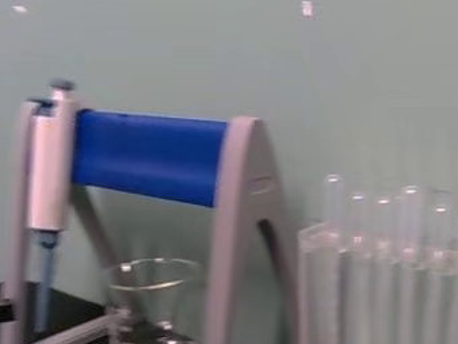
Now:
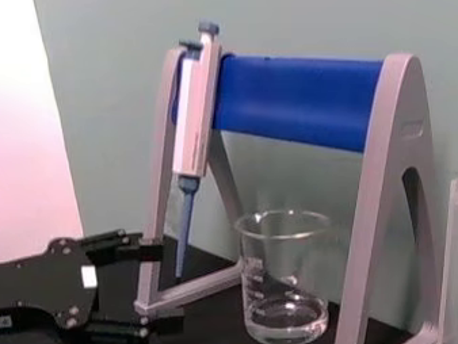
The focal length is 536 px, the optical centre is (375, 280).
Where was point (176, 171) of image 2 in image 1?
[33, 226]
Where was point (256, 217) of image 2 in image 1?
[123, 267]
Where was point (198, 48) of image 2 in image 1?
[50, 104]
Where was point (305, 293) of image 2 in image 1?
[180, 338]
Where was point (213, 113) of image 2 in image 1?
[72, 167]
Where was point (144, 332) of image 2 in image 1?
out of view
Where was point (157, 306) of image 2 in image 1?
out of view
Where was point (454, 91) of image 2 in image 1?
[305, 147]
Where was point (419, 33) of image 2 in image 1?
[271, 93]
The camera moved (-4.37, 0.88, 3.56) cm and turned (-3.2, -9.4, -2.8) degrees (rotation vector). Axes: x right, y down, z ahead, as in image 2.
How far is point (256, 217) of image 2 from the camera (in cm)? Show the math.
In image 1: (123, 267)
Lens distortion: small
Without the rotation = (123, 267) rotated by (3.2, 9.4, 2.8) degrees = (224, 229)
Disparity in x = 224 - 256 = -32 px
Pixels from centre = 224 - 375 = -151 px
Depth = (focal length * move right - pixels from centre * move ahead) / disparity = (536 * (-4.37) - (-151) * 3.56) / (-32) = (-2342.32 - (-537.56)) / (-32) = -1804.76 / (-32) = 56.4 cm
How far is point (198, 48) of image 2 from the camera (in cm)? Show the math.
In image 1: (50, 104)
Lens distortion: small
Without the rotation = (50, 104) rotated by (3.2, 9.4, 2.8) degrees = (164, 73)
Disparity in x = 164 - 198 = -34 px
Pixels from centre = 164 - 375 = -211 px
Depth = (focal length * move right - pixels from centre * move ahead) / disparity = (536 * (-4.37) - (-211) * 3.56) / (-34) = (-2342.32 - (-751.16)) / (-34) = -1591.16 / (-34) = 46.8 cm
